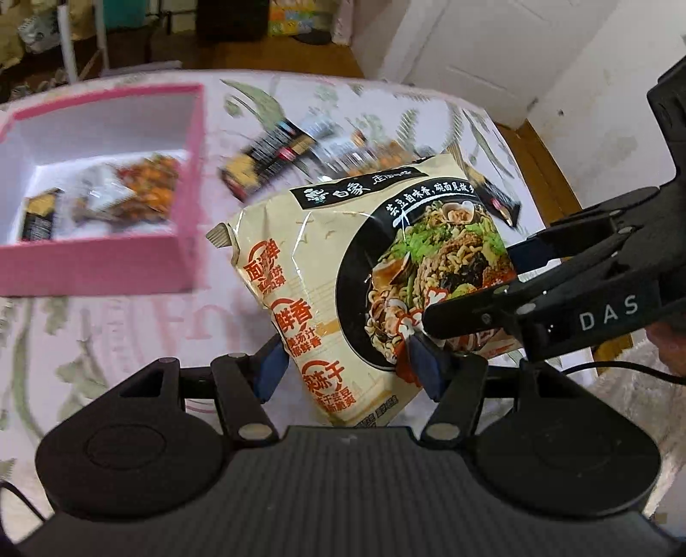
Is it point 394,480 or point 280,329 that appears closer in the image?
point 394,480

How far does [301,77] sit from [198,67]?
0.959 meters

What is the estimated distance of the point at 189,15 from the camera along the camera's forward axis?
1125 mm

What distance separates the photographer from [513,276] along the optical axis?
18.0cm

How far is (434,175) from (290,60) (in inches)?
58.58

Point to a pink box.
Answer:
(184,239)

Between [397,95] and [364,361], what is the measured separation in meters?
0.573

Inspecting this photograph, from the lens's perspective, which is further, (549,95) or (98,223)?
(549,95)

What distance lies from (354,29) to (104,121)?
163.3cm

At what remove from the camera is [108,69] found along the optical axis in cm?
86.1

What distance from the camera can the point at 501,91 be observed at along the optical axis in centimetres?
139.6

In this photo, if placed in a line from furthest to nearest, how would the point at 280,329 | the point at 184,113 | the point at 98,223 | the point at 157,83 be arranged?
the point at 157,83, the point at 184,113, the point at 98,223, the point at 280,329

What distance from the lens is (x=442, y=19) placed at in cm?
101.7

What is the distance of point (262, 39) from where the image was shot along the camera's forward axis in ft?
4.375

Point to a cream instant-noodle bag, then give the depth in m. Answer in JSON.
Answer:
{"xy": [343, 278], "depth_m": 0.152}

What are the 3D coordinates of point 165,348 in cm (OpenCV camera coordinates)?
(-17.3, 8.1, 26.5)

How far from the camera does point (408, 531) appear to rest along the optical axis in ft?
0.118

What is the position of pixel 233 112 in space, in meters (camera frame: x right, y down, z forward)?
(-0.169, -0.228, 0.422)

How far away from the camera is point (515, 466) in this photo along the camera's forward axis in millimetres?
46
